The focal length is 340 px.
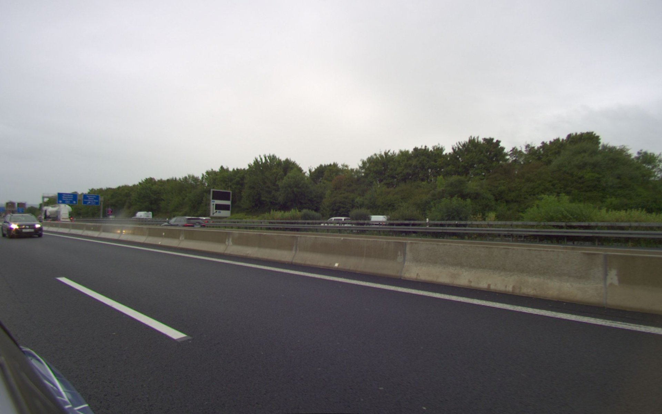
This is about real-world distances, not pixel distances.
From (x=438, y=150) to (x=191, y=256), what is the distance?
51878mm

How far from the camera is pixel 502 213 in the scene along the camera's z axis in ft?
132

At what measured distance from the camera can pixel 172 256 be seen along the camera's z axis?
1211 centimetres

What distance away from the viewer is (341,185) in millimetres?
62086

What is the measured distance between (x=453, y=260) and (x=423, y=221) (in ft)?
64.2

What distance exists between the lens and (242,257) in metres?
11.4

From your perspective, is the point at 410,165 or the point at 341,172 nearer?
the point at 410,165

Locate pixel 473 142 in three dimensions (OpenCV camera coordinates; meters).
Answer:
(21.14, -8.83, 49.27)

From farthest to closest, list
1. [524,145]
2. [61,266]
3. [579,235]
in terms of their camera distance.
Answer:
1. [524,145]
2. [579,235]
3. [61,266]

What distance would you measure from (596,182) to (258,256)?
41533 millimetres

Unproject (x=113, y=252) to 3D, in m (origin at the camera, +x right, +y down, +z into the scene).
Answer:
(-8.37, 1.77, 13.54)

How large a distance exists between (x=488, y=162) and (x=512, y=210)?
1089 cm

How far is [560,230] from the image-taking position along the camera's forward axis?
734 inches

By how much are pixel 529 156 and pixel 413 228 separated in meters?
31.2

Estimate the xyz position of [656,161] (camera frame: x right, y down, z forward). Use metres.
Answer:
(40.53, -5.29, 42.15)

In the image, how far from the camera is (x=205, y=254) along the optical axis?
12538 millimetres

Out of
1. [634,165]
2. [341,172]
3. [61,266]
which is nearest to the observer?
[61,266]

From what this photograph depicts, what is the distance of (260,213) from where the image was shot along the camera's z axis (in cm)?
7265

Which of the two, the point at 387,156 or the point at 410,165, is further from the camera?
the point at 387,156

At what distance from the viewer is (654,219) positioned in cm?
1714

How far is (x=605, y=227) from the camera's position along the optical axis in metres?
18.4

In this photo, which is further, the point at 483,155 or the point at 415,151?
the point at 415,151

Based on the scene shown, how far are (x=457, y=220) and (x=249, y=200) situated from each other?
56629 mm
